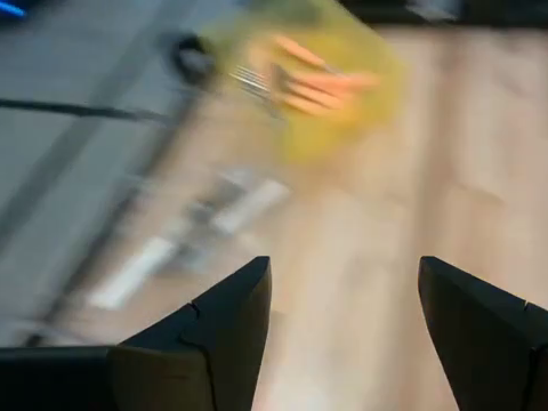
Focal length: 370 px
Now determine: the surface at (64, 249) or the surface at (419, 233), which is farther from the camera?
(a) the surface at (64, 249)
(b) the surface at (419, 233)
a

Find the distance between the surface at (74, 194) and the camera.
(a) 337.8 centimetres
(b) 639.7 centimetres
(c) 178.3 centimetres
c

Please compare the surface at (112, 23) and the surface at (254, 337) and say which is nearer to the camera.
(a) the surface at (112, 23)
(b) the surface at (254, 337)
b

